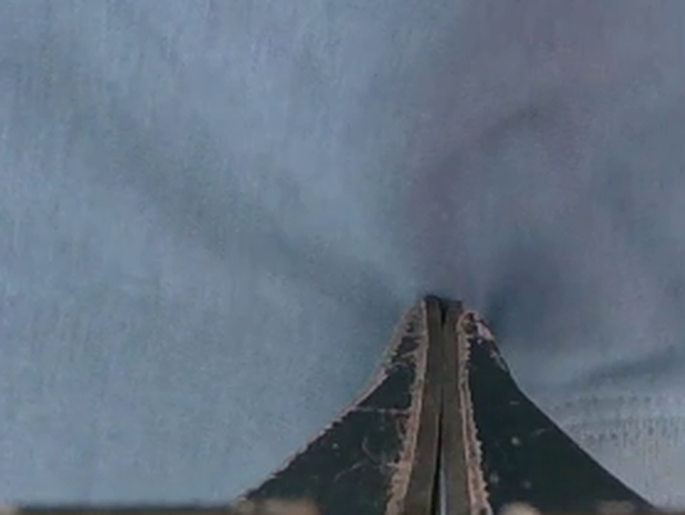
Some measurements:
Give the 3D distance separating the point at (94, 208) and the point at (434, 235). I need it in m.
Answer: approx. 0.048 meters
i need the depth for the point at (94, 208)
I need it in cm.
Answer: approx. 13.6 centimeters
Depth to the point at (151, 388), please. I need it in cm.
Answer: approx. 14.8 centimeters
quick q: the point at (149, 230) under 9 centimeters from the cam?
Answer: no
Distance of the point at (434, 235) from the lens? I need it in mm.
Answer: approx. 144 millimeters
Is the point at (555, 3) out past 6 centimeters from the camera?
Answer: yes
